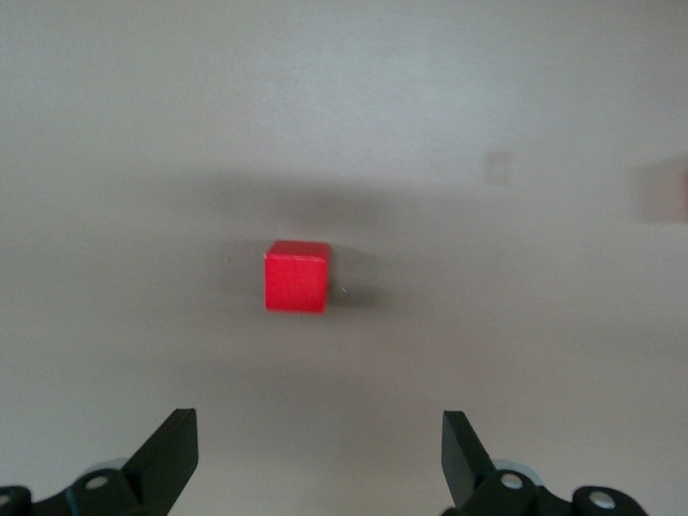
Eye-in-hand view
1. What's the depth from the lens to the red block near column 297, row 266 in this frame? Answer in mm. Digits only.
332
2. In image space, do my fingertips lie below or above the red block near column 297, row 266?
below
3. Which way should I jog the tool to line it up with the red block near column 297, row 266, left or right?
left
